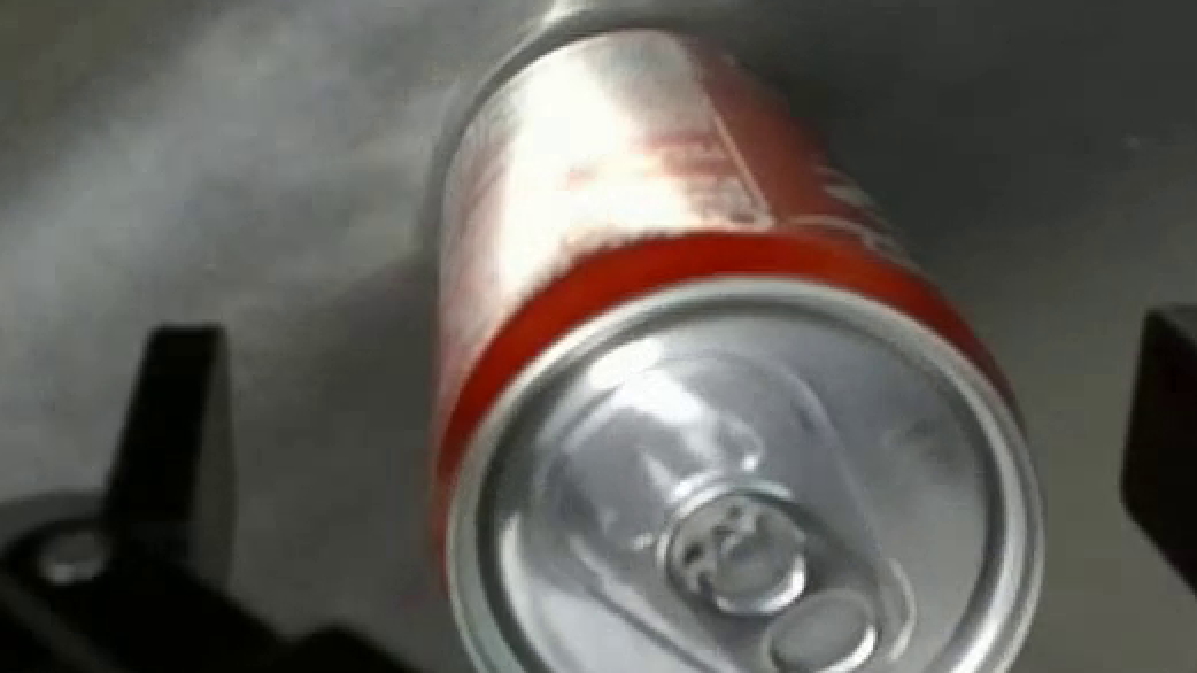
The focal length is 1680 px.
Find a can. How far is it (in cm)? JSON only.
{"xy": [731, 465], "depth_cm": 15.7}
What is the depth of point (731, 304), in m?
0.16
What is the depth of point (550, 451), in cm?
15.8
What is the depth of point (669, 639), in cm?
15.9
